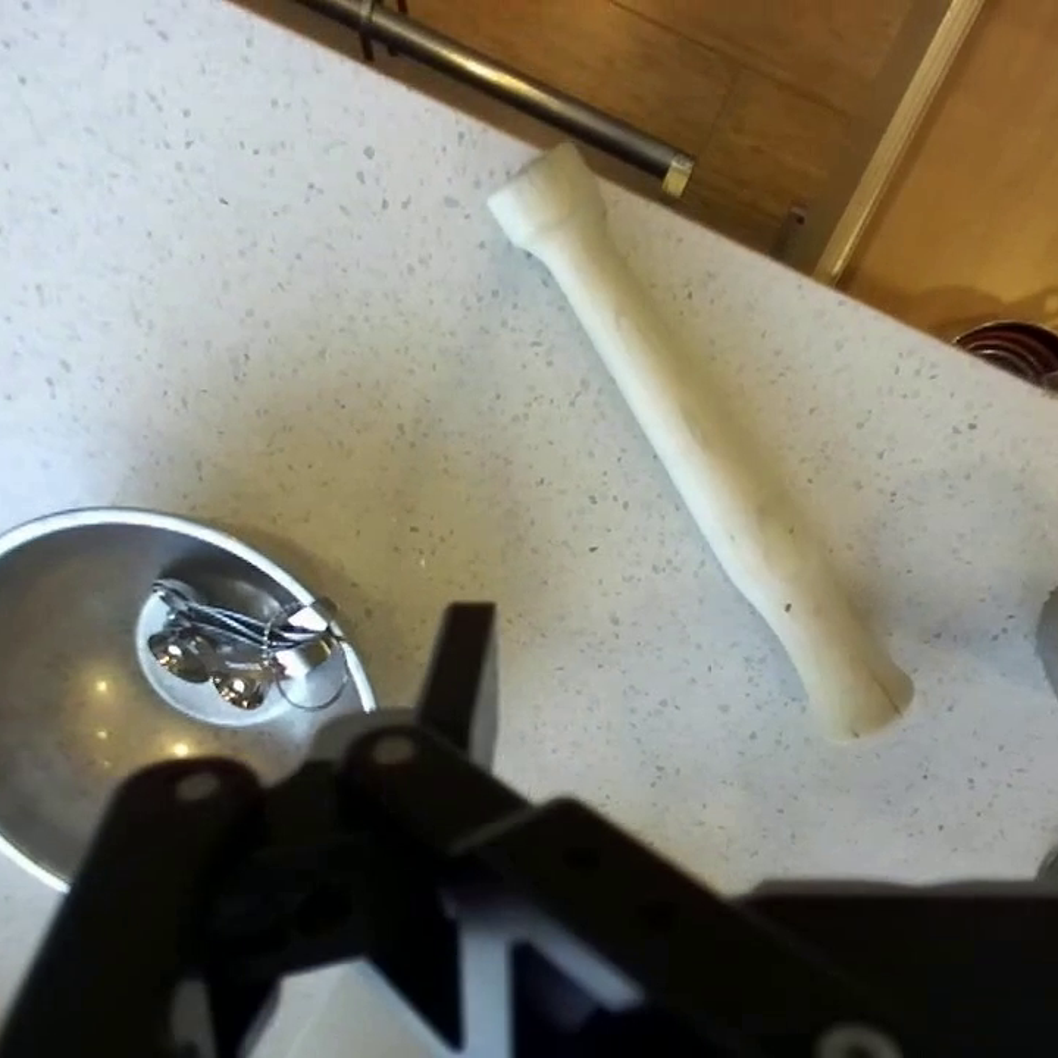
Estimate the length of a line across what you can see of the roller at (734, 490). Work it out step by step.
Actual size ≈ 27.8 cm
Edge pixels: (526, 166), (885, 726)
Size in pixels = √((885 − 526)² + (726 − 166)²) = 665 px
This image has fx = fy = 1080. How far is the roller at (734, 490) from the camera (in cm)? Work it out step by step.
Depth = focal length × actual size ÷ size in pixels = 1080 × 27.8 ÷ 665 = 45.1 cm
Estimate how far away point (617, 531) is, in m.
0.48
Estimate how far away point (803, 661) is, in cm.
46.4
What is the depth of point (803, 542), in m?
0.45
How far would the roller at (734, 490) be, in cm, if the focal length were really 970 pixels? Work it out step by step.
Depth = focal length × actual size ÷ size in pixels = 970 × 27.8 ÷ 665 = 40.6 cm
